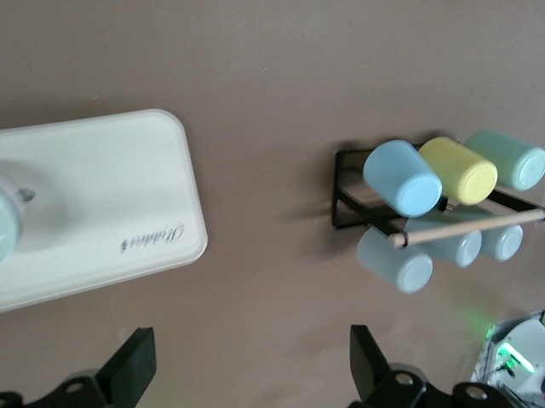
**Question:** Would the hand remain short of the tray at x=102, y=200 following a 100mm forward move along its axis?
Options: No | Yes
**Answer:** Yes

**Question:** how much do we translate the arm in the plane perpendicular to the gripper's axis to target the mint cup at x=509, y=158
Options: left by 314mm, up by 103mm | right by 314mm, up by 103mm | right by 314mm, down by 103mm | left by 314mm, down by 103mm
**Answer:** right by 314mm, up by 103mm

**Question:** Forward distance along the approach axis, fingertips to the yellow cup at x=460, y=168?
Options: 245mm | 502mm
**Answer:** 245mm

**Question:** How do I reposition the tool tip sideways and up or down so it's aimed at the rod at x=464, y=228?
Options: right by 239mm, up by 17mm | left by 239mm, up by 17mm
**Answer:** right by 239mm, up by 17mm

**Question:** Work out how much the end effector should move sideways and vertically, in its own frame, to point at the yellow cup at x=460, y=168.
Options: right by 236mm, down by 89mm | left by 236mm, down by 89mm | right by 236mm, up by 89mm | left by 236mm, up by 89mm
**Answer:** right by 236mm, up by 89mm

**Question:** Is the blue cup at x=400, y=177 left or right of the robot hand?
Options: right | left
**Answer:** right

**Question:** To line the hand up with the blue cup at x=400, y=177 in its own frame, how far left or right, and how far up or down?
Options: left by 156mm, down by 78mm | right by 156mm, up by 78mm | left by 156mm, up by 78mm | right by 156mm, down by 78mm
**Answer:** right by 156mm, up by 78mm

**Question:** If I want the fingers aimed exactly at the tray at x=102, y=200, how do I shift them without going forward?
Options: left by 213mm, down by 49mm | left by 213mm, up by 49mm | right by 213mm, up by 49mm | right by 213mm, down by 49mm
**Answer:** left by 213mm, up by 49mm

